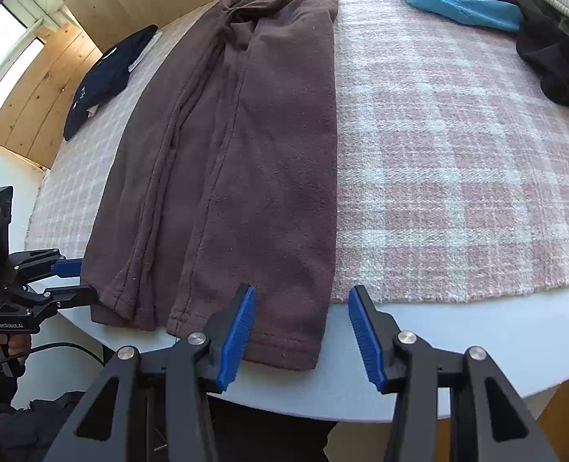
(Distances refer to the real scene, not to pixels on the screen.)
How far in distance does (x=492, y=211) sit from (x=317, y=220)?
0.371 feet

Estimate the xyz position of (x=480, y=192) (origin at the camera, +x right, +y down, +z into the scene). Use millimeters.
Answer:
(123, -24, 121)

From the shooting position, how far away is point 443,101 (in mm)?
141

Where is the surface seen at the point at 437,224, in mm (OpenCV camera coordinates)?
(90, -4, 127)

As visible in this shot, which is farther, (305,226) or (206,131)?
(206,131)

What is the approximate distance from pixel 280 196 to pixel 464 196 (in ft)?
0.37

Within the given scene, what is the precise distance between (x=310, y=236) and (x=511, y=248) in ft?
0.42

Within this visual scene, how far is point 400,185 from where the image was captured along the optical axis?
5.54 inches

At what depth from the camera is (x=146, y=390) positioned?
59 mm

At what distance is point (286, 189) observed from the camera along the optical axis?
140mm

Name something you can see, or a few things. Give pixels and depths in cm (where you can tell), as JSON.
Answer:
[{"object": "dark navy folded garment", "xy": [105, 77]}, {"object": "pink plaid cloth", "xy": [462, 158], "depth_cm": 12.9}, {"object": "brown fleece garment", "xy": [259, 158], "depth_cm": 14.8}]

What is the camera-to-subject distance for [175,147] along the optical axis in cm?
19.4

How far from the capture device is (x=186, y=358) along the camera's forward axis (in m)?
0.07

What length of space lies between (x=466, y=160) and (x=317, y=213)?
10.8 cm

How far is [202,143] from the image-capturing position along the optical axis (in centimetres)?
19.1

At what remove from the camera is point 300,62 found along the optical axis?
158 millimetres
